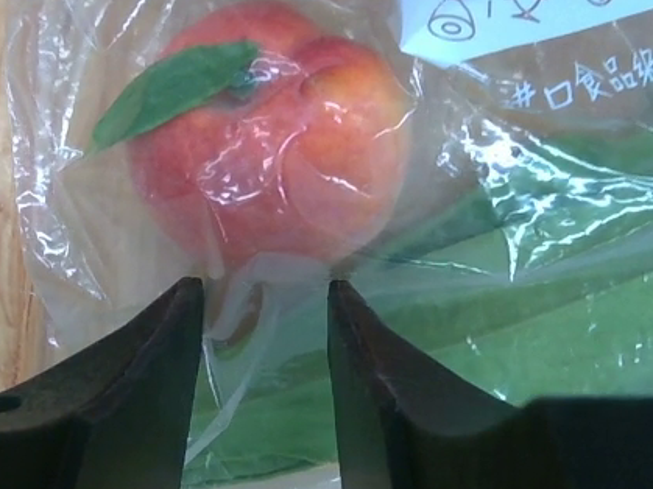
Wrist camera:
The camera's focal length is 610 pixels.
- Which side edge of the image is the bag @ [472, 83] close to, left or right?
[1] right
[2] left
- 1
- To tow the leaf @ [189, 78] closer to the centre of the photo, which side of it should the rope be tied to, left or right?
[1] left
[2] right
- 2
